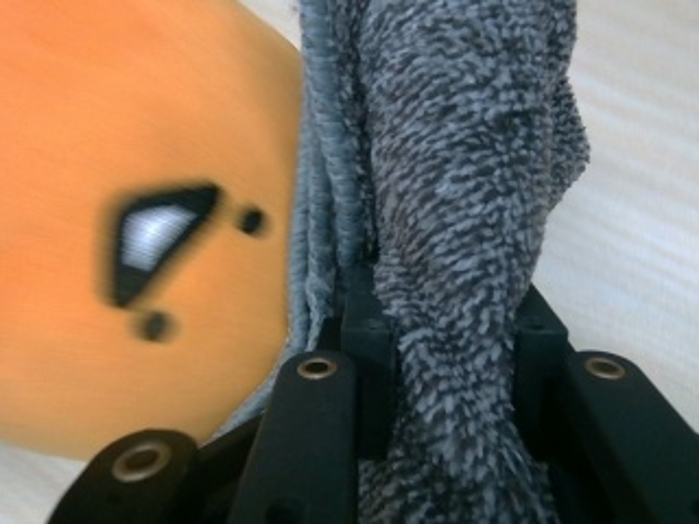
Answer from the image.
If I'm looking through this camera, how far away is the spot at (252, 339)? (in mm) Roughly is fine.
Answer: about 111 millimetres
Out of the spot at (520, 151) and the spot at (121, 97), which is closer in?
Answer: the spot at (520, 151)
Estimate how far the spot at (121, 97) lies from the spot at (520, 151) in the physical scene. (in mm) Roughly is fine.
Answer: about 88 millimetres
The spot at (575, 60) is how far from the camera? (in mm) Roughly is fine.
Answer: about 192 millimetres
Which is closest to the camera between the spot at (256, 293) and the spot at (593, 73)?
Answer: the spot at (256, 293)
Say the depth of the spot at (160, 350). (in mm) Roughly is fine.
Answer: about 122 millimetres
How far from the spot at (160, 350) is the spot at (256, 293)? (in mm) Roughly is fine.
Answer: about 33 millimetres
